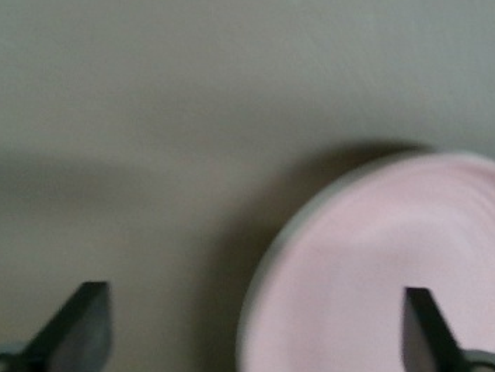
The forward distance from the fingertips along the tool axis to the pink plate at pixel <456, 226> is 12.5 cm.
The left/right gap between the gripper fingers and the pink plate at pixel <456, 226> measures 9.9 cm right.
